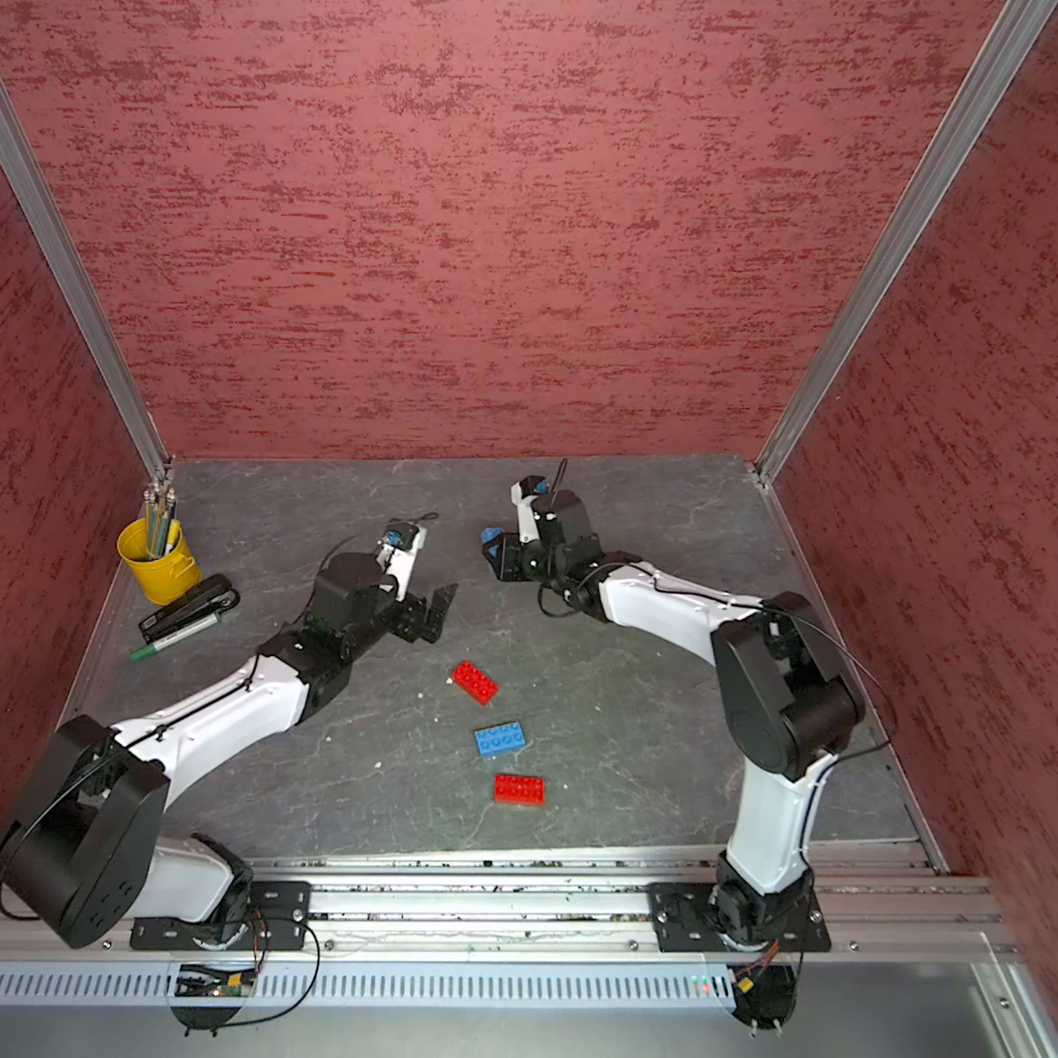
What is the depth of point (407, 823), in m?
0.828
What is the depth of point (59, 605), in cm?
95.7
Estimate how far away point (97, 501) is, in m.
1.061
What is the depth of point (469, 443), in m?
1.230
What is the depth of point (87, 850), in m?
0.424
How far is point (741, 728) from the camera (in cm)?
54.1
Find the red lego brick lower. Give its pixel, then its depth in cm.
(508, 789), 83.8 cm
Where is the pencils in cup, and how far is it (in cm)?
(160, 513), 94.4 cm
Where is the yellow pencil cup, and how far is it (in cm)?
(164, 578), 97.8 cm
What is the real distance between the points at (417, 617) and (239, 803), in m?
0.357
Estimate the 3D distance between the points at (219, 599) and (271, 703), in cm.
49.1
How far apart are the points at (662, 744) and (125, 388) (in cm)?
103.1
